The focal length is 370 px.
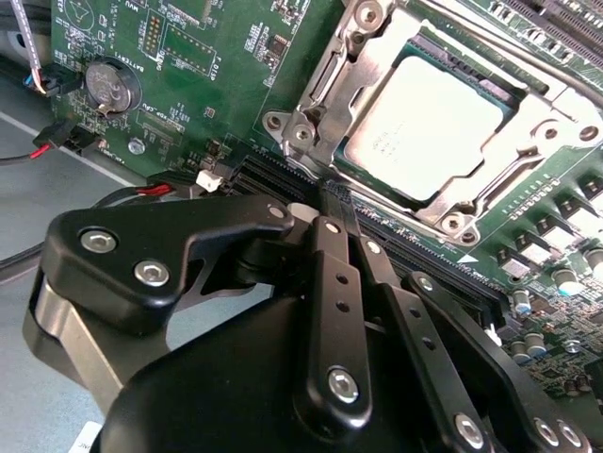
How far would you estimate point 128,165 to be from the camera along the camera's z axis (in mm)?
182

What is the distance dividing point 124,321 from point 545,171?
5.59 inches

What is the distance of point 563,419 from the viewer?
8.5cm

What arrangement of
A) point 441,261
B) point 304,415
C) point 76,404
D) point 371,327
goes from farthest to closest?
1. point 441,261
2. point 76,404
3. point 371,327
4. point 304,415

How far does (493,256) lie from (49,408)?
0.17 metres

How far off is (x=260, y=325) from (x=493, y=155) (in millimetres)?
101

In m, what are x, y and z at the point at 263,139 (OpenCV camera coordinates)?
(-0.015, -0.035, 0.154)

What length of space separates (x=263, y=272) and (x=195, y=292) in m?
0.02

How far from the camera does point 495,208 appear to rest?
147mm

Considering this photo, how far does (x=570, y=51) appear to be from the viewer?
10.9cm

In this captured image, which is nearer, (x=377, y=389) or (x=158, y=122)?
(x=377, y=389)

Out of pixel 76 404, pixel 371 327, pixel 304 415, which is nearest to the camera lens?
pixel 304 415

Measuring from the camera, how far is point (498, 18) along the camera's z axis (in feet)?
0.36

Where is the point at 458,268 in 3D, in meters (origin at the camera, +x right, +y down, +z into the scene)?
(0.072, 0.020, 0.170)

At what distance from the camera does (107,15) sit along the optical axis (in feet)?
0.46

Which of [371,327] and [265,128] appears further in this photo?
[265,128]

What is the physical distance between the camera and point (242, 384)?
2.49 inches

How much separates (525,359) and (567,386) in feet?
0.13

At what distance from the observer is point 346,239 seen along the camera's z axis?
11.8 cm

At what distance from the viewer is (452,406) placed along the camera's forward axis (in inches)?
2.70

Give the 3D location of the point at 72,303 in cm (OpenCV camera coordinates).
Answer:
(-4.3, 1.5, 7.0)

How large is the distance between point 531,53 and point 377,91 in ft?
0.15

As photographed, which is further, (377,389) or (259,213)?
(259,213)
